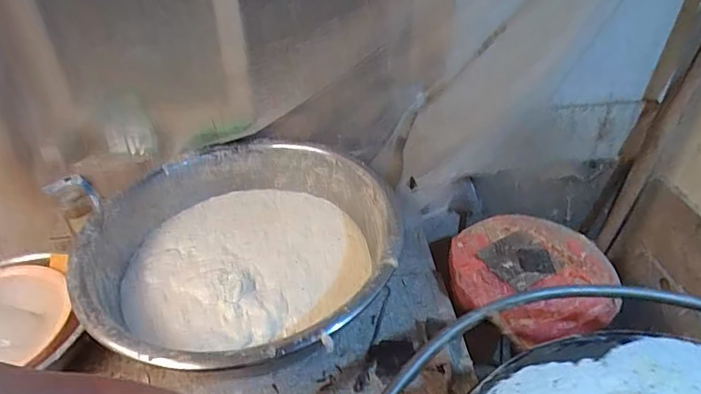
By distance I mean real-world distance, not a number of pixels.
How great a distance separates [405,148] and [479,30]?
30.1 centimetres

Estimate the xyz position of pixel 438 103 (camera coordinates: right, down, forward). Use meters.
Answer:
(0.202, -0.214, 1.017)

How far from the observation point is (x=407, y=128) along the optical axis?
1045mm

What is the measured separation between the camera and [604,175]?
46.27 inches

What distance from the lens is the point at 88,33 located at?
0.98 metres

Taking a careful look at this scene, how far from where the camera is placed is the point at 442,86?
3.284ft

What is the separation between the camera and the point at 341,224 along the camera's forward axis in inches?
40.02

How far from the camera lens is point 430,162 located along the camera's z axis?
1009 millimetres

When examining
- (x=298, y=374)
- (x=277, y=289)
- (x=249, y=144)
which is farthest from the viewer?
(x=249, y=144)

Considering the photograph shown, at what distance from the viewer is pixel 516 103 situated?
95.7 cm

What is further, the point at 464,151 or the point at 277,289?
the point at 464,151

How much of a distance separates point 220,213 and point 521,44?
2.527 ft

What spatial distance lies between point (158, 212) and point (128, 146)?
20.5cm

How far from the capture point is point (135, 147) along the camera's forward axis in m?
1.08

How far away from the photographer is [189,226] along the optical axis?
3.314 ft

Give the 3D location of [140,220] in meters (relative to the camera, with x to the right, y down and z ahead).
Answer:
(-0.466, 0.053, 0.986)

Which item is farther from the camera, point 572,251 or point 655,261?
point 655,261

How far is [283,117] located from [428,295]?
1.744 ft

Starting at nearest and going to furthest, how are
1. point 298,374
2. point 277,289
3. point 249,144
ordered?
point 298,374 → point 277,289 → point 249,144

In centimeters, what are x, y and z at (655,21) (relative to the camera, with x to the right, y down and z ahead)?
(66.2, -38.2, 96.4)

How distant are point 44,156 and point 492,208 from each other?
113.0 cm

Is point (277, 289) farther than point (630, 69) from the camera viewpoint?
No

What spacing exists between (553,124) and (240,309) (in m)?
0.83
